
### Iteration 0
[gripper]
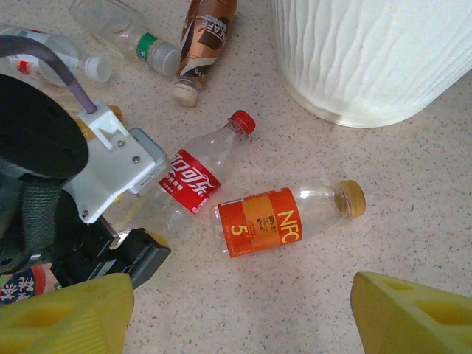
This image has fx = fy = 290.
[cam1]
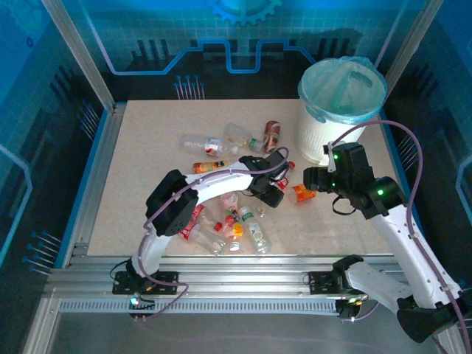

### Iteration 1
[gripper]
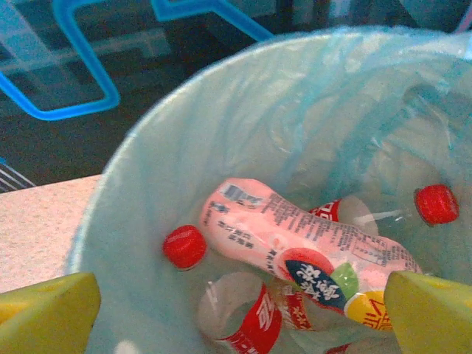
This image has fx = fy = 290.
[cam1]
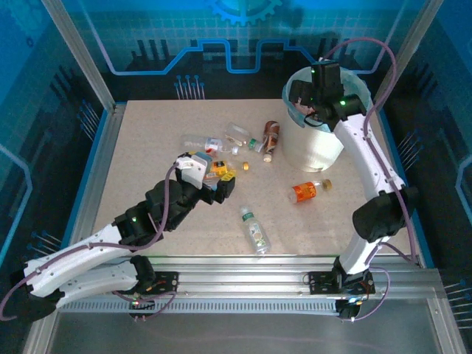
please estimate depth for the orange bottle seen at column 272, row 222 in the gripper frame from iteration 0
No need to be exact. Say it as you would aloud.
twenty-eight centimetres
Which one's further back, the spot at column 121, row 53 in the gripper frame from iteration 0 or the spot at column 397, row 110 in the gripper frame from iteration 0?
the spot at column 121, row 53 in the gripper frame from iteration 0
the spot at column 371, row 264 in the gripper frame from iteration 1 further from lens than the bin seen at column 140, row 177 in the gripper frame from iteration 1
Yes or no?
yes
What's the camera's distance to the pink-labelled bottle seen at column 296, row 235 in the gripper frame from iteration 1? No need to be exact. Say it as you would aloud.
twenty-two centimetres
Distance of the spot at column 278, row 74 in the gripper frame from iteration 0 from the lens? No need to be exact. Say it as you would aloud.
thirty-nine centimetres
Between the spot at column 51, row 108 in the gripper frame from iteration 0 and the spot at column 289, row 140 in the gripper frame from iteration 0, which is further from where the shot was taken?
the spot at column 289, row 140 in the gripper frame from iteration 0
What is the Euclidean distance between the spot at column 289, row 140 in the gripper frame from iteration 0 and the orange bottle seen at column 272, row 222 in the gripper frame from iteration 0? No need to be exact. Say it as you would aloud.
thirteen centimetres
